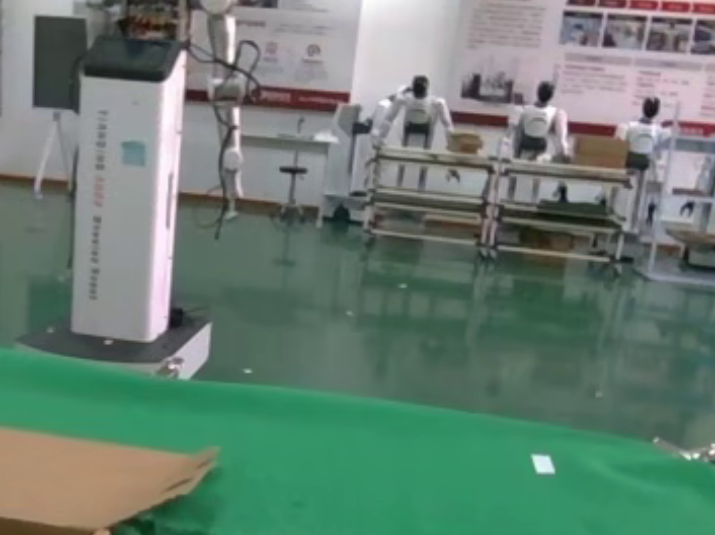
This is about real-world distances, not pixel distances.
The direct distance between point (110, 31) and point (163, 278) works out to 0.83 metres.
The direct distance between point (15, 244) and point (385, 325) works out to 2.56 metres.
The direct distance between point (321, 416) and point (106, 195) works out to 1.91 metres.
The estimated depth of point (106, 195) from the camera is 2.46 metres.
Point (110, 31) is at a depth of 2.58 metres.
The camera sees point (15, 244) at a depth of 4.95 metres.
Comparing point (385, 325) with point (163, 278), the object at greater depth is point (385, 325).
